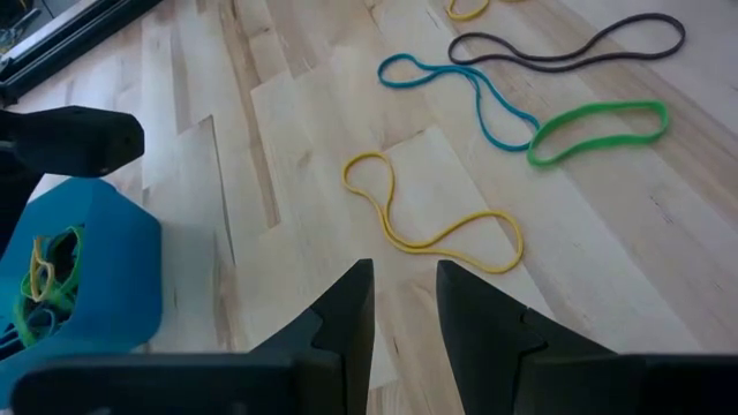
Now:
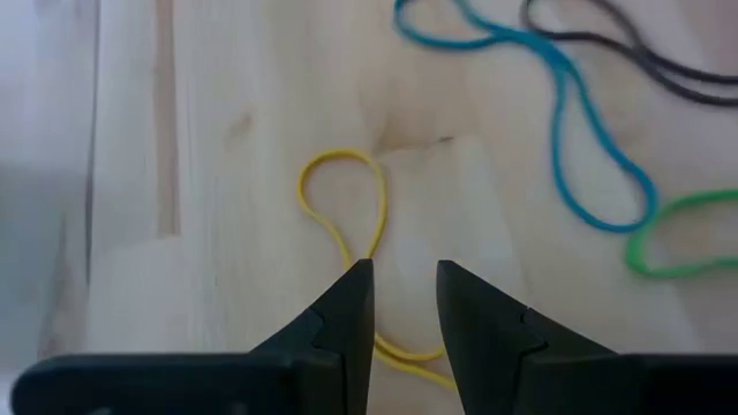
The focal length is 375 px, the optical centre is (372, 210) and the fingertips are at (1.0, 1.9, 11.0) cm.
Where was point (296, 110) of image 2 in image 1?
[334, 141]
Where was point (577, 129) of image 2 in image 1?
[490, 105]
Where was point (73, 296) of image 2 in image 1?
[227, 273]
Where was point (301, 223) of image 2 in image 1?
[347, 197]
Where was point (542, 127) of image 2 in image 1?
[471, 109]
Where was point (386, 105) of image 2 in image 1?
[383, 125]
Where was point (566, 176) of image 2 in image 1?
[490, 131]
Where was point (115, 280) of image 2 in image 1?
[250, 258]
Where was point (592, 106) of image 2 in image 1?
[496, 91]
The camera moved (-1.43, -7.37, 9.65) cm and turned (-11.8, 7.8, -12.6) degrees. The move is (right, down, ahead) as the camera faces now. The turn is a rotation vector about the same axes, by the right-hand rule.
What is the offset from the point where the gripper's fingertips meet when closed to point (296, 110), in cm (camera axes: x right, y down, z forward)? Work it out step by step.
Same point in image 1: (334, 141)
Lens distortion: small
Corrected for the turn = (334, 141) rotated by (11.8, -7.8, 12.6) degrees = (304, 41)
Disparity in y = 41 − 110 = -69 px
Pixels from centre = 41 − 210 = -169 px
Depth = (focal length × move down − pixels from centre × move ahead) ÷ disparity = (375 × (-7.37) − (-169) × 9.65) ÷ (-69) = (-2763.75 − (-1630.85)) ÷ (-69) = -1132.9 ÷ (-69) = 16.4 cm
Right of the camera = (x − centre x) × depth ÷ focal length = (296 − 372) × 16.4 ÷ 375 = -3.3 cm
Down from the camera = (y − centre y) × depth ÷ focal length = (110 − 210) × 16.4 ÷ 375 = -4.4 cm
From the fingertips = (right, down, depth) − fingertips = (-3.3, -4.4, 16.4) − (1.0, 1.9, 11.0) = (-4.3, -6.3, 5.4) cm
Is that point where the fingertips would close? no
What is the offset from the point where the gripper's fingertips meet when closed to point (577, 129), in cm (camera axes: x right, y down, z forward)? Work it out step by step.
Same point in image 1: (490, 105)
Lens distortion: small
Corrected for the turn = (490, 105) rotated by (11.8, -7.8, 12.6) degrees = (472, 47)
Disparity in x = 472 − 577 = -105 px
Pixels from centre = 472 − 372 = 100 px
Depth = (focal length × move right − pixels from centre × move ahead) ÷ disparity = (375 × (-1.43) − 100 × 9.65) ÷ (-105) = (-536.25 − 965) ÷ (-105) = -1501.25 ÷ (-105) = 14.3 cm
Right of the camera = (x − centre x) × depth ÷ focal length = (577 − 372) × 14.3 ÷ 375 = 7.8 cm
Down from the camera = (y − centre y) × depth ÷ focal length = (129 − 210) × 14.3 ÷ 375 = -3.1 cm
From the fingertips = (right, down, depth) − fingertips = (7.8, -3.1, 14.3) − (1.0, 1.9, 11.0) = (6.8, -5.0, 3.3) cm
Is that point where the fingertips would close? no
